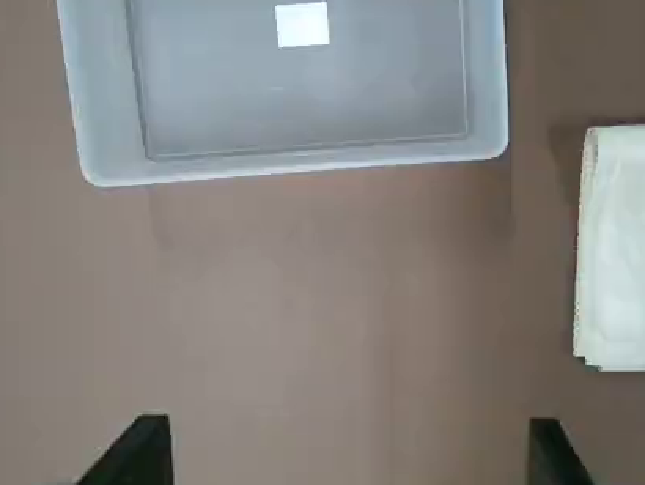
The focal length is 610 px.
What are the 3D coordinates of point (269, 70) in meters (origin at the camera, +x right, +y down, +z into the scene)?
(-0.046, -0.155, 0.552)

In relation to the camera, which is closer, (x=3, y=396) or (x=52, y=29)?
(x=52, y=29)

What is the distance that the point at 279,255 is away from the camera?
22.72 inches

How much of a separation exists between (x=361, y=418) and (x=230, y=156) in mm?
278

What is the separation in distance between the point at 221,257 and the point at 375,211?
150 mm

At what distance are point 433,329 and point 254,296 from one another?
0.172 metres

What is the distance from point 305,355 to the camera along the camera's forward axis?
59.1 centimetres

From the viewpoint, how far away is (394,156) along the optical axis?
0.472 meters

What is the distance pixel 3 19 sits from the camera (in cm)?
56.2

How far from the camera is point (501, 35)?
16.98 inches

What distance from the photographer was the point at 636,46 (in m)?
0.515

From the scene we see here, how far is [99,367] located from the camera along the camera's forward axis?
2.004ft

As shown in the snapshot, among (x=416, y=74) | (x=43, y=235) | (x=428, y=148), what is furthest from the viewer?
(x=43, y=235)

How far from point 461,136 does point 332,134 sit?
0.117 meters

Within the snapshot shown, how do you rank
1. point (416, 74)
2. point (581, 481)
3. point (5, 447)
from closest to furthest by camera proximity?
point (581, 481) < point (416, 74) < point (5, 447)

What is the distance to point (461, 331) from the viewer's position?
57.4 centimetres

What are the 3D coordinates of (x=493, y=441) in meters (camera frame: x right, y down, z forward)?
(0.168, 0.196, 0.590)

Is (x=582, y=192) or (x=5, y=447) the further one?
(x=5, y=447)

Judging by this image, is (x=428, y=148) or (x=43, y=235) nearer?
(x=428, y=148)

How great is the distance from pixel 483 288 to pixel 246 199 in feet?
0.776

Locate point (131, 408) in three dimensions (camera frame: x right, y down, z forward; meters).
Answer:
(-0.183, 0.160, 0.615)

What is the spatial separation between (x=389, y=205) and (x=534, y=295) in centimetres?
16.2

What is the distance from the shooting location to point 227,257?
0.582 metres
